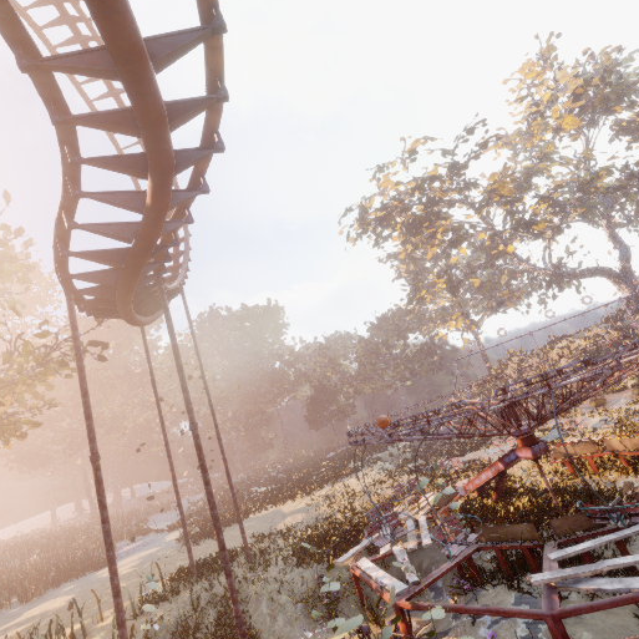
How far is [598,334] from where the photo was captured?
3519 centimetres

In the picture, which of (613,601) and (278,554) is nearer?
(613,601)

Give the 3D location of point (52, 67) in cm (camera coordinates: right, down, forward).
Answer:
(-285, -269, 403)

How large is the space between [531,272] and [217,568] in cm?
4004

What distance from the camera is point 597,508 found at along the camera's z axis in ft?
24.5

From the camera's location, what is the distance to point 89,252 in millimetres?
7394

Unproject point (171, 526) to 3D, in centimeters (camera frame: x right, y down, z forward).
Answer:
(-1281, 1764, 3482)

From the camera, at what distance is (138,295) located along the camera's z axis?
33.4 ft

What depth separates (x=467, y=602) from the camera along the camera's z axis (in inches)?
389

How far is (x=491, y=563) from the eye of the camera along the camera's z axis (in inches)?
416

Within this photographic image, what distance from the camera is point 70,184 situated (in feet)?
19.5

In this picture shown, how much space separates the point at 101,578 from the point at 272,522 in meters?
9.67

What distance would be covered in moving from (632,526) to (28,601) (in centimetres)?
2889

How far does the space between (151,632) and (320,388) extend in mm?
45113

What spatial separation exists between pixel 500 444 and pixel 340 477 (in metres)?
13.9

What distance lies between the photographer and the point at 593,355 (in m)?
34.4

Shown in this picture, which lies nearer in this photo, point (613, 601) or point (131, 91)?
point (131, 91)

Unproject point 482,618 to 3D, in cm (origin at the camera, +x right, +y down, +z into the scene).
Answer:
(337, 617, 872)

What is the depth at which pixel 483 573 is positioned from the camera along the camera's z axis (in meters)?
10.2

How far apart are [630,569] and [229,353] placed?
2586 inches

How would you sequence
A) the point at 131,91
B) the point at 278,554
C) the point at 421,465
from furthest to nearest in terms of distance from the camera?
the point at 421,465
the point at 278,554
the point at 131,91

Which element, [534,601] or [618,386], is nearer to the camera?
[534,601]

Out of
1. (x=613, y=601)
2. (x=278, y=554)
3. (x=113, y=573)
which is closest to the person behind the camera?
(x=613, y=601)
